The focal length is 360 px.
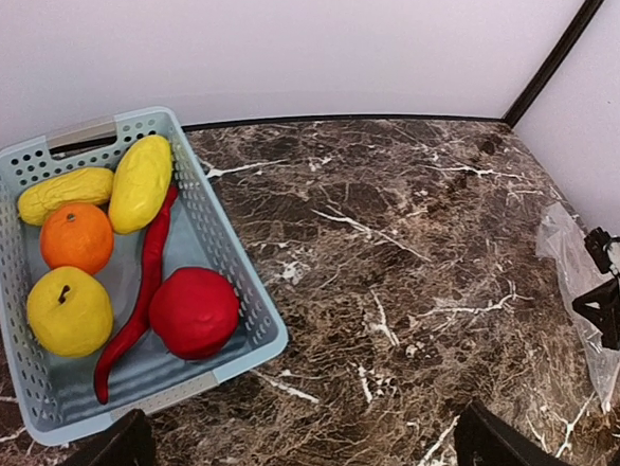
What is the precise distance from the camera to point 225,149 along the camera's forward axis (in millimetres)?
472

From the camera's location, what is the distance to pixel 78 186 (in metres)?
0.33

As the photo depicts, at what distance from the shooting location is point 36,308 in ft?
0.74

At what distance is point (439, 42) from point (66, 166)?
1.992 feet

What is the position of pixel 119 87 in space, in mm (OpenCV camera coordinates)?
(-244, -189, 397)

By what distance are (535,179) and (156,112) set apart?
2.449 feet

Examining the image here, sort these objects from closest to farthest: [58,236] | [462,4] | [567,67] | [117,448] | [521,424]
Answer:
[117,448], [58,236], [521,424], [462,4], [567,67]

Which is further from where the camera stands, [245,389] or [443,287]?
[443,287]

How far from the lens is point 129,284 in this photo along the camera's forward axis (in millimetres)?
325

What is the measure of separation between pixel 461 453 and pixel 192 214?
343 millimetres

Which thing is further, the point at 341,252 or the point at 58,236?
the point at 341,252

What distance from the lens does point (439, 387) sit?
1.183 feet

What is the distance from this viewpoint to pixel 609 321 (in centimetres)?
33.2

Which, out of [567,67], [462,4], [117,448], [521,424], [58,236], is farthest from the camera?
[567,67]

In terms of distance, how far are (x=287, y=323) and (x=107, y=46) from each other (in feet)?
1.25

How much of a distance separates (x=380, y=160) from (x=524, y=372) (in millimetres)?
374

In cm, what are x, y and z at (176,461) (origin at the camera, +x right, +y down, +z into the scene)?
(-11.3, 19.5, 25.3)

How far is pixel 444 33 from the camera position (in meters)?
0.54

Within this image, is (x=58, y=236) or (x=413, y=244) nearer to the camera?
(x=58, y=236)

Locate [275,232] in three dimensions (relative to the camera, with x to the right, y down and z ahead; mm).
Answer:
(-40, -1, 417)

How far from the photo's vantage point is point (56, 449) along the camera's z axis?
8.71 inches

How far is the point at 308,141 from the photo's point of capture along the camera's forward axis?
527 millimetres

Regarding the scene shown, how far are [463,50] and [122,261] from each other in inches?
26.26
